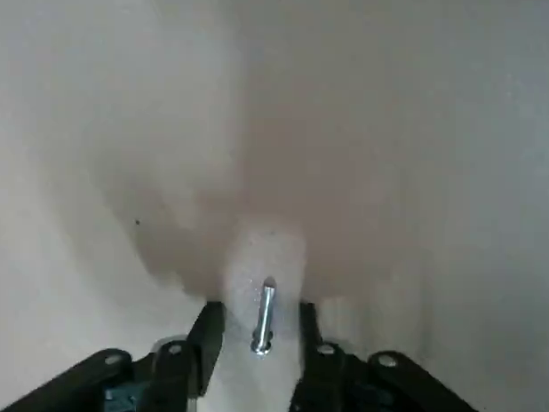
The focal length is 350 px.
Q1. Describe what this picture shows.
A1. A small, shiny silver metal pin or bolt lies between the two black jaws of a gripper, on a plain pale surface with soft shadows.

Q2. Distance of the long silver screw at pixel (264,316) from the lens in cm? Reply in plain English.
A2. The long silver screw at pixel (264,316) is at a depth of 15.6 centimeters.

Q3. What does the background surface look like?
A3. Plain, pale and smooth, with shadows

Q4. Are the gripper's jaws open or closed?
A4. Open

